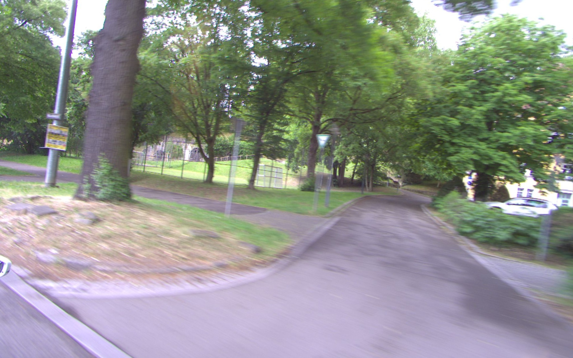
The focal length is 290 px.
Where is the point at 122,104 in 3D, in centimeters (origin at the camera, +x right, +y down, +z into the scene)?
(-347, -167, 620)

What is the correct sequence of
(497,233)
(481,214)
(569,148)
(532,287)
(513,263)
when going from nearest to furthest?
(532,287) → (513,263) → (497,233) → (481,214) → (569,148)

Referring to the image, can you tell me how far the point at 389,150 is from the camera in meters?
35.1

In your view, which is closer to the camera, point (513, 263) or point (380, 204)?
point (513, 263)

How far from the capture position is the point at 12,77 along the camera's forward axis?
49.5ft

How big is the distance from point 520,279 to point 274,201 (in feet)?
30.5

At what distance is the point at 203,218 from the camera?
7.08 meters

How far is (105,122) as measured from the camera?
6057 mm

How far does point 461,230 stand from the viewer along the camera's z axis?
1052cm

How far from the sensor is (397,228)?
10.7 meters

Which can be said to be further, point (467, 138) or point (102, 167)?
point (467, 138)

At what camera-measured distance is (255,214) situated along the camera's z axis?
400 inches

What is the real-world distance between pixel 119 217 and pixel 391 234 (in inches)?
301

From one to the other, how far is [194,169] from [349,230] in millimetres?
47619

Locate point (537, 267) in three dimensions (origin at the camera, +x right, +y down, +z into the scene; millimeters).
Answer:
(6283, 1938, 7401)

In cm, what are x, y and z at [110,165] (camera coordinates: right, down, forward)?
(-372, -44, 618)

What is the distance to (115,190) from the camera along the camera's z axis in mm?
6239

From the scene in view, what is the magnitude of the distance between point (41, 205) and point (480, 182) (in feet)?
90.1

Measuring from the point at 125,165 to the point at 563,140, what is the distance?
2447 cm

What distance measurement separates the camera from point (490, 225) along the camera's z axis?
938 cm

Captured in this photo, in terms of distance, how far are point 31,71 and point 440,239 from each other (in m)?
23.8

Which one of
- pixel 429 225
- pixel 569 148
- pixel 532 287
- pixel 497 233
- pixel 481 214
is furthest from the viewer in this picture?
pixel 569 148

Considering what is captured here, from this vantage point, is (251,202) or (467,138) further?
(467,138)
